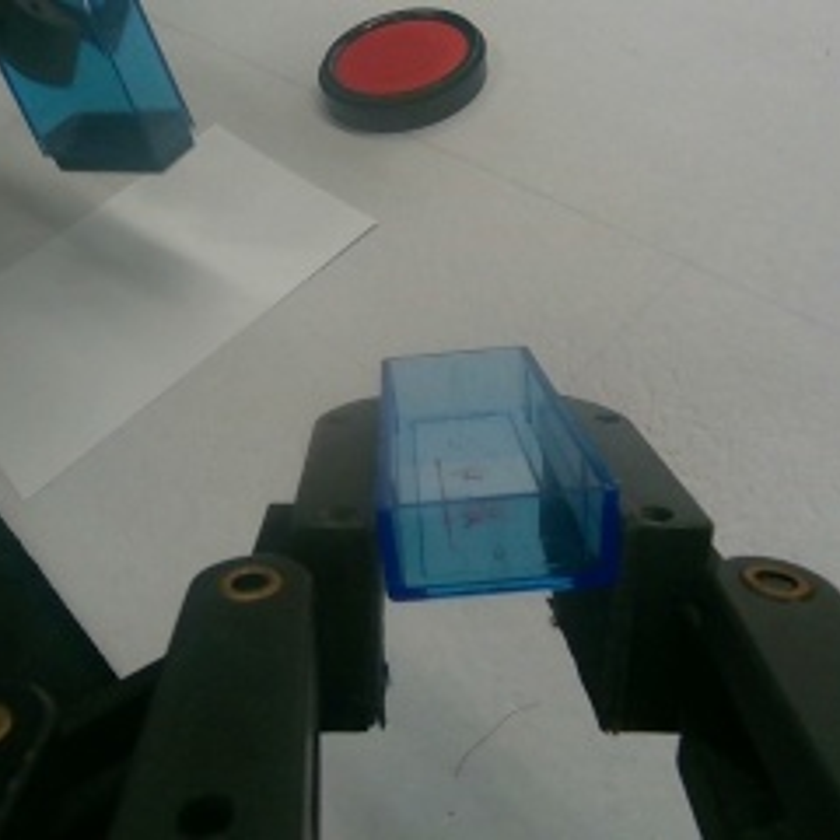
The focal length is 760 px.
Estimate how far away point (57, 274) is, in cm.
29.0
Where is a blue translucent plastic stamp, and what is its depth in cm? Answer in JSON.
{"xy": [498, 498], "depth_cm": 8.0}
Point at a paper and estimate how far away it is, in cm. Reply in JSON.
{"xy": [92, 323], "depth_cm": 27.0}
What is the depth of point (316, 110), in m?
0.32
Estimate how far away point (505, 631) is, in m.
0.18
